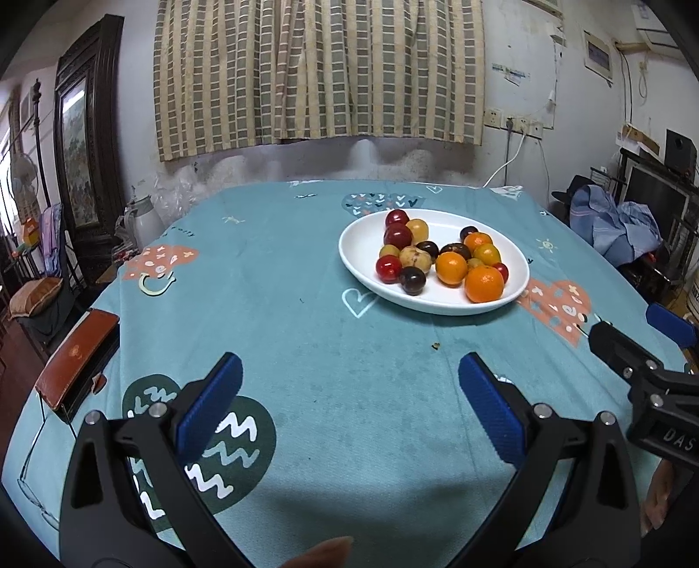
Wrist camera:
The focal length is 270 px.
**Question:** what is distance of pixel (349, 318) to the camera
**Answer:** 0.275 meters

**Question:** Give the range difference of pixel (527, 291) relative to pixel (392, 351).
**Answer:** 0.060 meters

**Question:** distance pixel (433, 297) and pixel (278, 176)
**Answer:** 1.052 meters

**Question:** Distance from camera: which is greater, pixel (278, 176) or pixel (433, 297)?
**Answer:** pixel (278, 176)

**Question:** Estimate the distance between the camera and pixel (474, 467).
**Answer:** 0.139 meters

**Question:** Work out how far pixel (441, 294) is from the camera's viewpoint.
**Answer:** 0.298 meters

